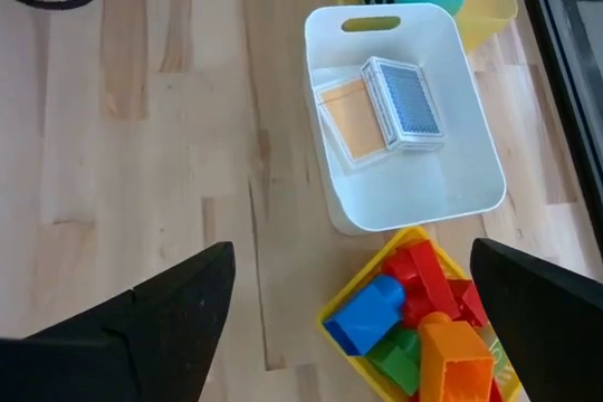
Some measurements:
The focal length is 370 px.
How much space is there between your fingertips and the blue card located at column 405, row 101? 268 mm.
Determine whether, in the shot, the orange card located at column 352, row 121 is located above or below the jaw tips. Above.
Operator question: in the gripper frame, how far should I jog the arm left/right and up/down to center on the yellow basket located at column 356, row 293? Right by 10 mm, then down by 98 mm.
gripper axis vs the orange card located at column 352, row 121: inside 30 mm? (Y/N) Y.
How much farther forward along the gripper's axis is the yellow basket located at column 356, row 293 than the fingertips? 123 mm.
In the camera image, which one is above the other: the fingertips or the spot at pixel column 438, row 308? The fingertips.
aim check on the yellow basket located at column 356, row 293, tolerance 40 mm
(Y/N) N.
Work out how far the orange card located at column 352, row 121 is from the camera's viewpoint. 347 mm.
